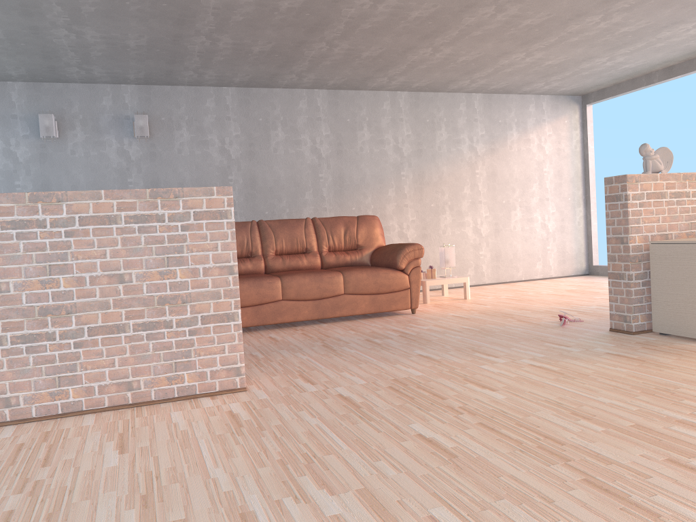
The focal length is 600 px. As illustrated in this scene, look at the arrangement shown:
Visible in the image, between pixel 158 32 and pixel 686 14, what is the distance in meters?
4.42

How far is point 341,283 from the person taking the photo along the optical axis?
5.30 m

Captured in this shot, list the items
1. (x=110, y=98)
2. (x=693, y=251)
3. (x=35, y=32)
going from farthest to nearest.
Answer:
(x=110, y=98) → (x=35, y=32) → (x=693, y=251)

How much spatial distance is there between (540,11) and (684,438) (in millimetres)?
3834

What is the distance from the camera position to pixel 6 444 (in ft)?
8.11

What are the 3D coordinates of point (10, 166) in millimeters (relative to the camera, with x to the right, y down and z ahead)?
(-3333, -937, 5953)

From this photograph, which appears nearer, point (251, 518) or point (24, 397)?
point (251, 518)

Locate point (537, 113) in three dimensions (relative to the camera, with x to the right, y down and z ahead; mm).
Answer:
(2534, -1963, 8041)

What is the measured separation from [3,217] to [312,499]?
6.40 ft

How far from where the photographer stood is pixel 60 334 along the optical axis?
9.24ft

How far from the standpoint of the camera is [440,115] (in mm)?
7545

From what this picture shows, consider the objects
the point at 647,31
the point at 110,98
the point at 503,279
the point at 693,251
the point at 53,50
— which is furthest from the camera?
the point at 503,279

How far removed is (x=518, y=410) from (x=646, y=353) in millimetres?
1335

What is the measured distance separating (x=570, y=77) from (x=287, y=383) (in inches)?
223

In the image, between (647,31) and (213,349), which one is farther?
(647,31)

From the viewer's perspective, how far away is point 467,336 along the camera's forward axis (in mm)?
4270

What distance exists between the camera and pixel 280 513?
1712 mm

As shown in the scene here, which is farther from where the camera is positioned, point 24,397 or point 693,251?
point 693,251

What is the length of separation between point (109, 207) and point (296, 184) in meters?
4.14

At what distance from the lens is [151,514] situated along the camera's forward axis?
1757 millimetres

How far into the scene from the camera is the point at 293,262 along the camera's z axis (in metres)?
5.75

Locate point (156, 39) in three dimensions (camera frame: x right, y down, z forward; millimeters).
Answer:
(-1575, -1826, 4961)

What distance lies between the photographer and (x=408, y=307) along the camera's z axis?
553 cm
